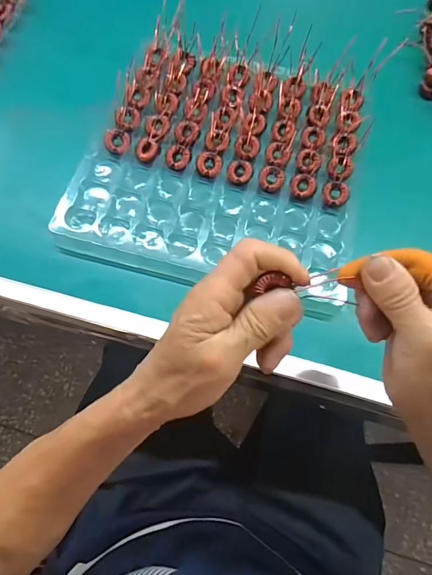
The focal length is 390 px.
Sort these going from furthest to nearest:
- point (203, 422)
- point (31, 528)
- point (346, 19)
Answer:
point (346, 19), point (203, 422), point (31, 528)

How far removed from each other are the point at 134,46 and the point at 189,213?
28.6cm

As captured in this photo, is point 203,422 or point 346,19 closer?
point 203,422

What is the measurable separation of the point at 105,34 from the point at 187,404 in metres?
0.51

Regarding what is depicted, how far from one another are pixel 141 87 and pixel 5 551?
448mm

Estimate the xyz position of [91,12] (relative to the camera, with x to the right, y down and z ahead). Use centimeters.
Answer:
(-16.6, -36.7, 51.4)

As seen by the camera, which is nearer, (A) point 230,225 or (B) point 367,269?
(B) point 367,269

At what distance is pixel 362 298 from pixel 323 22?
28.44 inches

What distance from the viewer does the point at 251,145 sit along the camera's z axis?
418 millimetres

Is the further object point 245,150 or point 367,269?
point 245,150

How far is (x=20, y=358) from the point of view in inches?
40.26

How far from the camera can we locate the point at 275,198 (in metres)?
0.40

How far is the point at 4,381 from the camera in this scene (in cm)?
101.2

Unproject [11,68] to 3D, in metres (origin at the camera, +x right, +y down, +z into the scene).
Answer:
(-0.243, -0.260, 0.457)

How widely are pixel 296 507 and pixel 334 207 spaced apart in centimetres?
33.3

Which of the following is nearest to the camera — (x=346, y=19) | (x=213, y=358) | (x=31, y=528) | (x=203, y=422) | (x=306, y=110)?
(x=213, y=358)

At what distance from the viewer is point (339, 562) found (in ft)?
1.29

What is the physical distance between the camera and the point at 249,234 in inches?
15.39

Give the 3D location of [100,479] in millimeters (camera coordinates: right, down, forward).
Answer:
(-81, 135, 272)

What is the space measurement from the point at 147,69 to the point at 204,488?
486 millimetres

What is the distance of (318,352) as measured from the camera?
35.3cm

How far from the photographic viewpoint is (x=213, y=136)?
1.372ft

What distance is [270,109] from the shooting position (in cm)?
43.8
